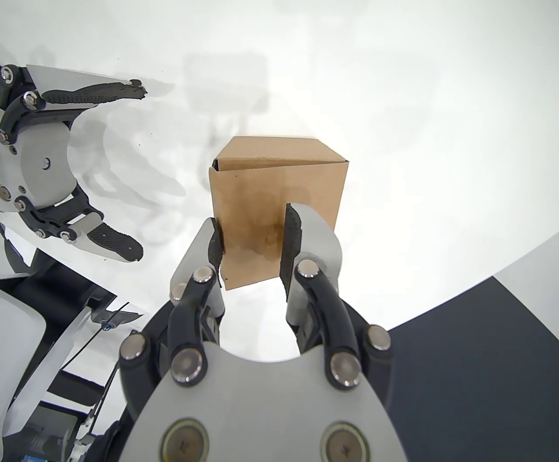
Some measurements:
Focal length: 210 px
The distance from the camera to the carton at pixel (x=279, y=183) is 114 millimetres.
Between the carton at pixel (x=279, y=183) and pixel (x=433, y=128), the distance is 182 millimetres.
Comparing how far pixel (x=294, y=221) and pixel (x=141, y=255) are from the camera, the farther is pixel (x=141, y=255).
